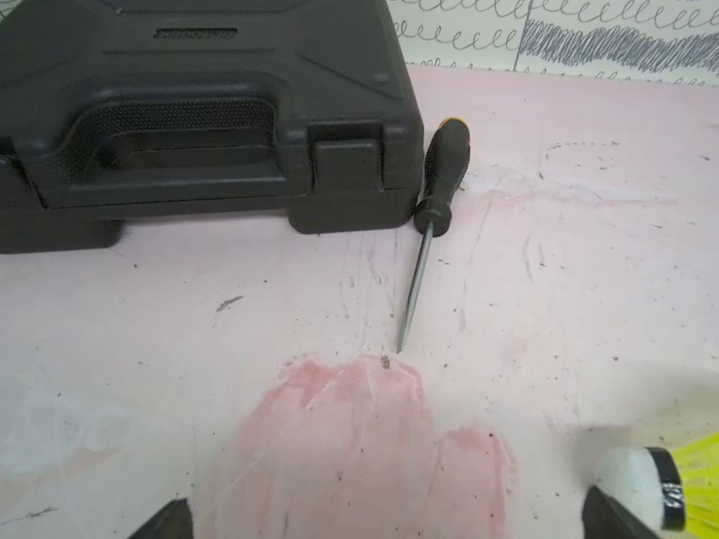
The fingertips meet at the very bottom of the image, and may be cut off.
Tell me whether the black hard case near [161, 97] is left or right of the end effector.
Left
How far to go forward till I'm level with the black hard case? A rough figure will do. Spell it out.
Fifteen centimetres
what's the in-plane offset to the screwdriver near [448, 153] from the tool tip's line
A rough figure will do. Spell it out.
Right three centimetres / up five centimetres
